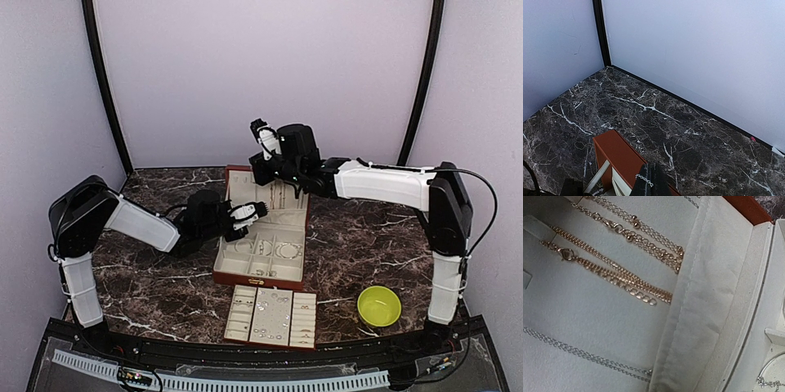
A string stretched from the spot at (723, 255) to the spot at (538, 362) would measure 13.3 centimeters.
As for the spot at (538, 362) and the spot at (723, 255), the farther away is the spot at (723, 255).
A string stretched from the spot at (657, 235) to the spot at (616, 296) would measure 4.3 centimeters.
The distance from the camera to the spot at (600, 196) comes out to 9.4 centimeters.
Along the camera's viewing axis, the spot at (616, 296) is 9.8 centimeters out.
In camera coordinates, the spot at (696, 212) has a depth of 12.1 centimeters.
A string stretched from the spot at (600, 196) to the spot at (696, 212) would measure 6.6 centimeters.
